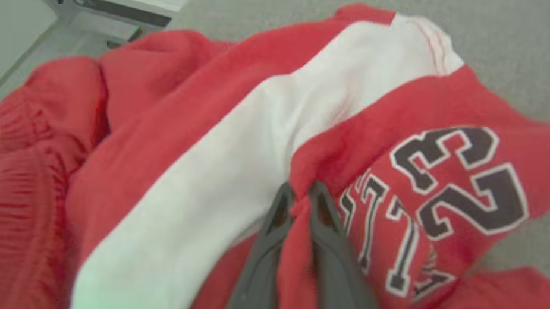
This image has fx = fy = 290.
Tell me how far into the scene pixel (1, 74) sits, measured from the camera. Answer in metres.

0.606 metres

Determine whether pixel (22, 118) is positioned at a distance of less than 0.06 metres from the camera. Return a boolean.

false

